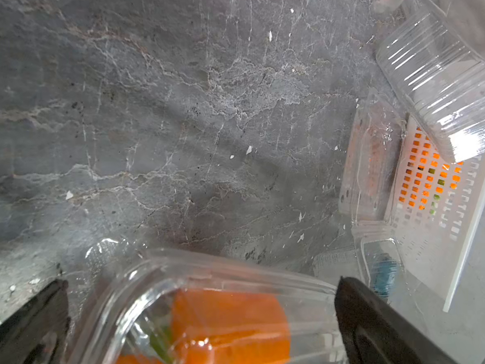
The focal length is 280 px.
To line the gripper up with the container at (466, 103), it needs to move 22 centimetres right.
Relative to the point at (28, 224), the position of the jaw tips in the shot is lower.
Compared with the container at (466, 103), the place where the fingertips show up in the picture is lower.
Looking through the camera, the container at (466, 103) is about 23 centimetres away.
